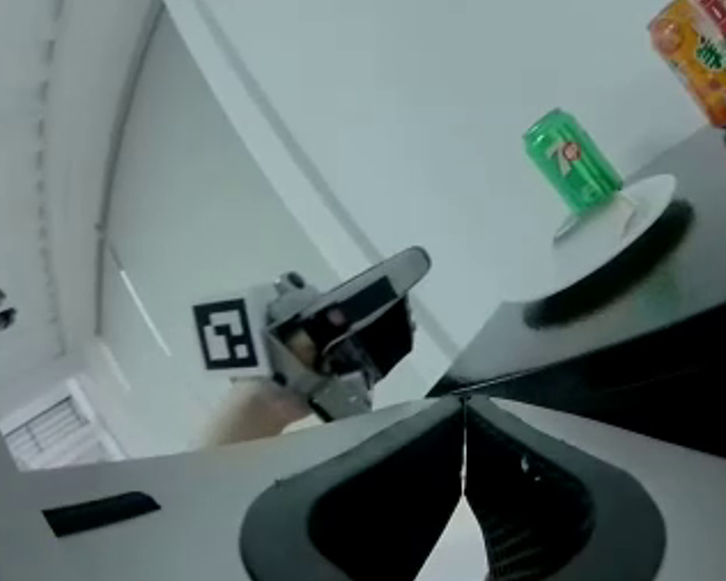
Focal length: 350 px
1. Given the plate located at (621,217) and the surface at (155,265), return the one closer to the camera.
It's the plate located at (621,217).
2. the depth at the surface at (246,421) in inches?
About 11.6in.
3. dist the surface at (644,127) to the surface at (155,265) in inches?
Close to 76.3in.
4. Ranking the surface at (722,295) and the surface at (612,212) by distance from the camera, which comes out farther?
My answer is the surface at (612,212).
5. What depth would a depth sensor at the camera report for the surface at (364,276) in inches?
Its depth is about 10.4in.
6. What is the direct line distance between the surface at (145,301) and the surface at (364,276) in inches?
81.5in
